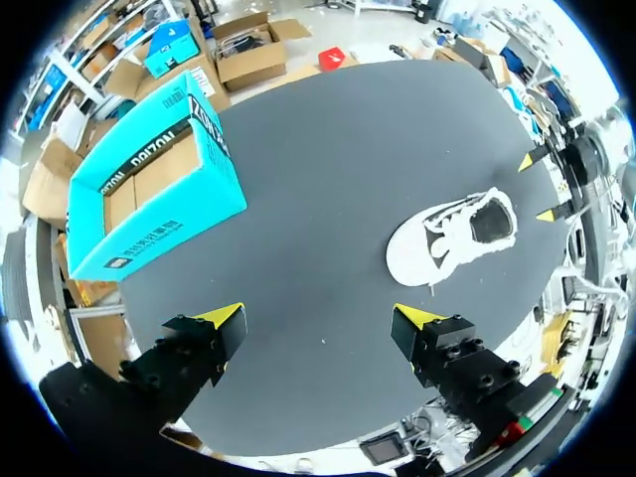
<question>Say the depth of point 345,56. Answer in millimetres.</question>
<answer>1036</answer>
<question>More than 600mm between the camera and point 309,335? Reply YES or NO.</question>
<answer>NO</answer>
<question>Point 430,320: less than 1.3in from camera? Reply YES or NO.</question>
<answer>NO</answer>
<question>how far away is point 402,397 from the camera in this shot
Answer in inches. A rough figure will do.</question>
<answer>10</answer>
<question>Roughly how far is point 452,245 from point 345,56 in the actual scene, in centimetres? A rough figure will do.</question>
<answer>146</answer>
